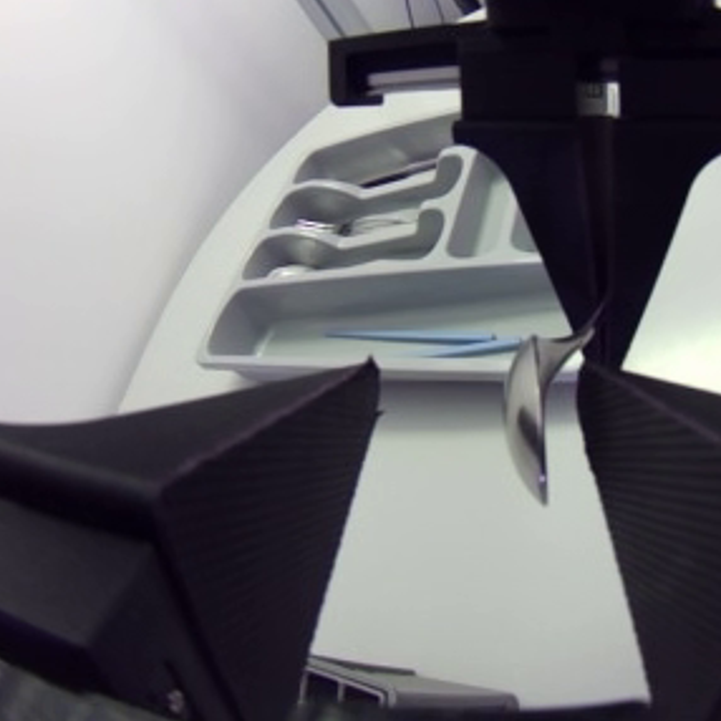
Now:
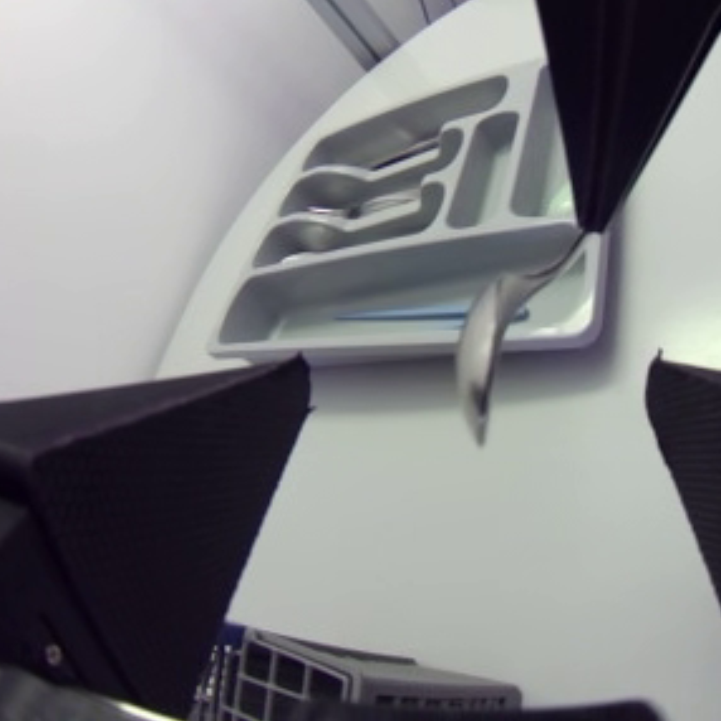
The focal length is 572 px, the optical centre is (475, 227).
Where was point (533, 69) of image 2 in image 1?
hidden
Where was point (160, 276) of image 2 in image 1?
[141, 276]
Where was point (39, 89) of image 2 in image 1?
[29, 79]
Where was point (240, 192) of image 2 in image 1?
[223, 196]
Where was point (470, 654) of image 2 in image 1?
[467, 665]
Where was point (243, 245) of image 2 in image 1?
[229, 254]
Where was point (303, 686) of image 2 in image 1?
[336, 701]
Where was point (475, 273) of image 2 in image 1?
[471, 301]
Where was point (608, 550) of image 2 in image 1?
[600, 571]
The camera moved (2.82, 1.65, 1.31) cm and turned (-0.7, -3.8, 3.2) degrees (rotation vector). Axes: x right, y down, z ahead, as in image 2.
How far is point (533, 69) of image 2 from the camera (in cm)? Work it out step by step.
Match in image 1: hidden, so can't triangulate
Estimated depth ≈ 49.1 cm
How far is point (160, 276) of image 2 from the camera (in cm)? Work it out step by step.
Match in image 1: (141, 276)
Lens distortion: too large to triangulate
Estimated depth ≈ 70.8 cm
